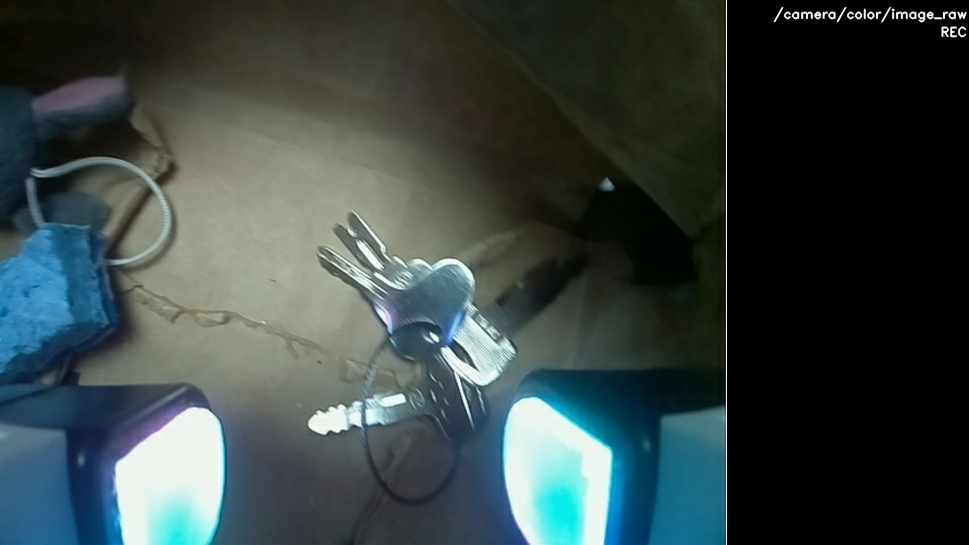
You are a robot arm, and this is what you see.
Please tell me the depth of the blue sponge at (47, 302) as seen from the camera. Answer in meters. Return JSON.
{"value_m": 0.086}

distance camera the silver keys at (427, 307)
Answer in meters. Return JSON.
{"value_m": 0.121}

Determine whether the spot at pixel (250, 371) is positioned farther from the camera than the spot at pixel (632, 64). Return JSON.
{"value": true}

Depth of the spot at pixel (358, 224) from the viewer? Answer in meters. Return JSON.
{"value_m": 0.126}

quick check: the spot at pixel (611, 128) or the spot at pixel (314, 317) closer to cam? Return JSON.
{"value": "spot at pixel (611, 128)"}

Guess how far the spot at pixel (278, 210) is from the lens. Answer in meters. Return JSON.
{"value_m": 0.124}

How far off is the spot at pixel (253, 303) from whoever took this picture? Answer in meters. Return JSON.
{"value_m": 0.121}

